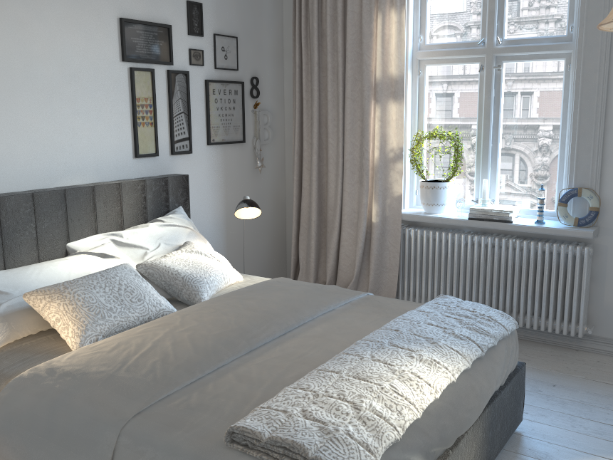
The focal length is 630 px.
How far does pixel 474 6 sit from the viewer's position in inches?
156

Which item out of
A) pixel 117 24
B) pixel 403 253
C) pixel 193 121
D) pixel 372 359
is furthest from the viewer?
pixel 403 253

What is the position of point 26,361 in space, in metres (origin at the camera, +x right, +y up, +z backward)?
(-1.01, -0.48, -2.32)

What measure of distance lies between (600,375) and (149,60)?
3.07 meters

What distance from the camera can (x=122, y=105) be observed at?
3.54 m

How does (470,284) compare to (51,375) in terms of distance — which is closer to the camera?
(51,375)

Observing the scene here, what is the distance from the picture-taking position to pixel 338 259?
174 inches

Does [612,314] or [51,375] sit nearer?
[51,375]

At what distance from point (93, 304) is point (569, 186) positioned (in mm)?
2704

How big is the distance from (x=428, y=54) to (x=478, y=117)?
0.53 meters

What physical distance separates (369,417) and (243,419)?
1.14 feet

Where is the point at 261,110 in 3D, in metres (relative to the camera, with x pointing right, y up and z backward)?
(-0.32, 0.86, -4.54)

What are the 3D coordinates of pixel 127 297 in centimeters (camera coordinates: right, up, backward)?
(-74, -28, -264)

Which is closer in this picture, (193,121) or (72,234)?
(72,234)

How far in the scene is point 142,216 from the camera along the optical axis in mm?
3524

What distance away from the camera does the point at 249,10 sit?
14.2ft

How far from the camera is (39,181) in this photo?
3172 mm

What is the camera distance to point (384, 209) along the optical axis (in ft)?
13.6

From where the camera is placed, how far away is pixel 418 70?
13.8ft

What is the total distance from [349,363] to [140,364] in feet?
2.31

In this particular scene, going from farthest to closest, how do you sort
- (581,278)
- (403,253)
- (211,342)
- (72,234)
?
(403,253) > (581,278) > (72,234) > (211,342)

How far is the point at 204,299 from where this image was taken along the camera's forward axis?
292 cm

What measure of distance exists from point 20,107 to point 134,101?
68cm
